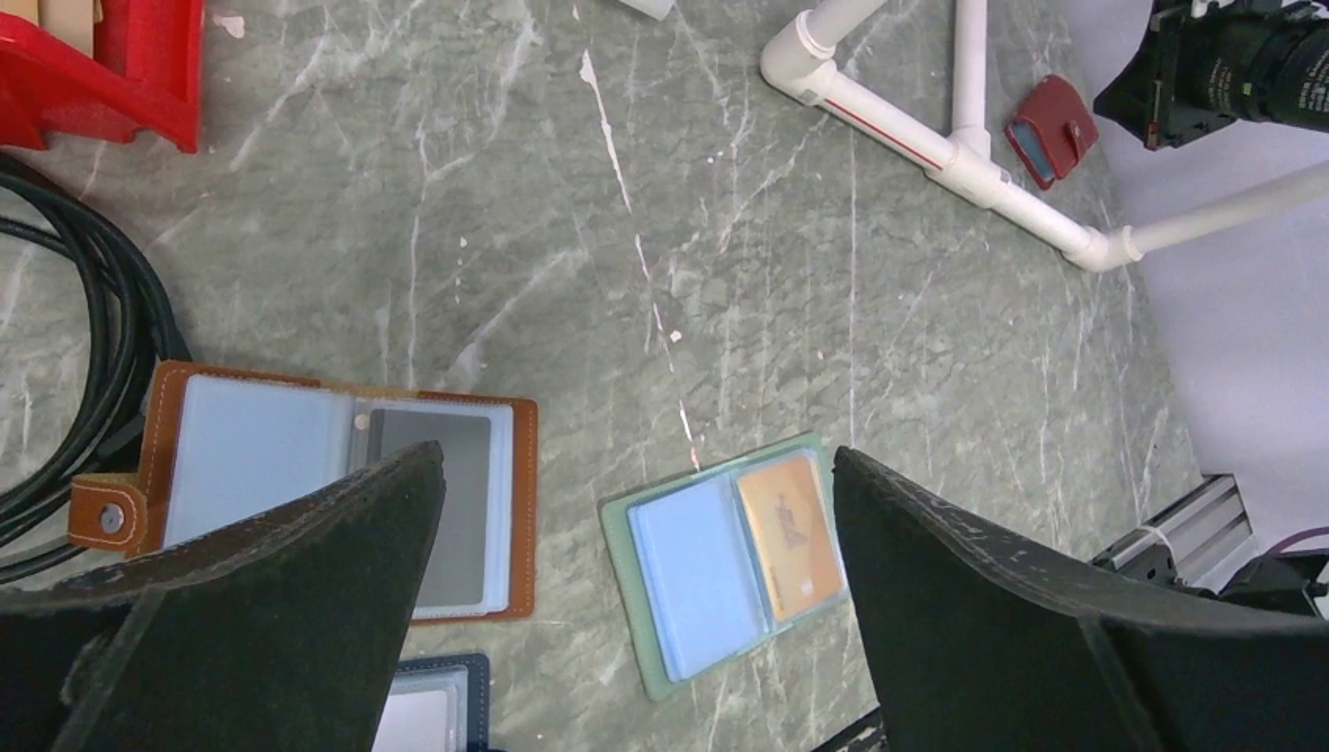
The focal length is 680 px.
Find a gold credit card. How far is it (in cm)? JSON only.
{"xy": [782, 486], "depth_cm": 40.2}
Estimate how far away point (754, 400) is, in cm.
41.5
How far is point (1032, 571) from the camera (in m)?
0.08
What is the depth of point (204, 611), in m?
0.07
